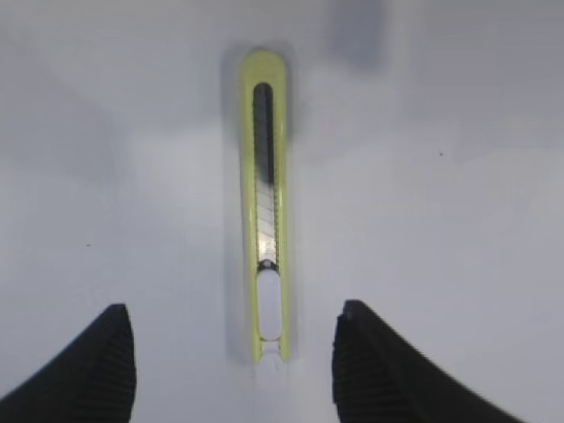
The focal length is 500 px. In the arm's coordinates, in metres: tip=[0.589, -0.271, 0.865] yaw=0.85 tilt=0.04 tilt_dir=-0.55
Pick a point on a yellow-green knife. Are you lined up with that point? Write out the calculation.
Yellow-green knife: at (263, 200)
Going straight down, the gripper lands at: (226, 196)
Gap right in the picture ≈ 0.013 m
Gap up in the picture ≈ 0.002 m
Picture right, in the arm's axes = (cos(yaw), sin(yaw)) = (cos(0.85), sin(0.85)) = (0.660, 0.751)
Picture up, in the arm's axes = (-sin(yaw), cos(yaw)) = (-0.751, 0.660)
Move = gap right · picture right + gap up · picture up = 0.013 · (0.660, 0.751) + 0.002 · (-0.751, 0.660) = (0.007, 0.011) m
New position = tip + move = (0.589, -0.271) + (0.007, 0.011) = (0.596, -0.260) m
Length of the move = √(0.007² + 0.011²) = 0.013 m
Lined up (within 0.02 m)? 0.013 < 0.02, so yes
